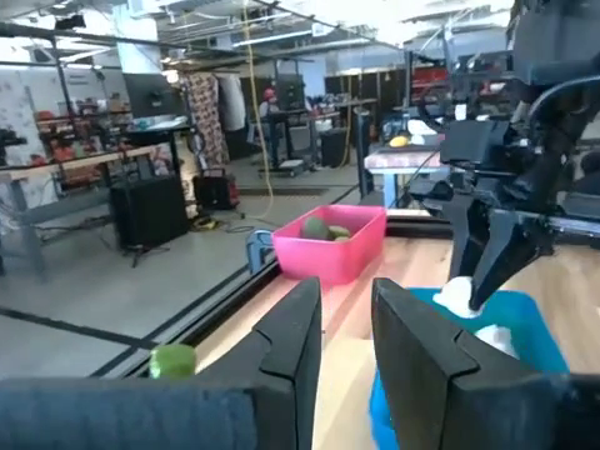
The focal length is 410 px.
- From the camera, how far is the spot at 15,368?
- 6.7 feet.
- At what distance from the camera does the spot at 445,224 appear?
- 2.3 feet.
- Order the spot at 38,148 and the spot at 183,294 by distance to the camera: which is closest?
- The spot at 183,294.
- Guess how far the spot at 480,179 is from the lens.
- 1.0 feet.
- Need the farther of the spot at 84,194 and the spot at 309,326 from the camera.
- The spot at 84,194.
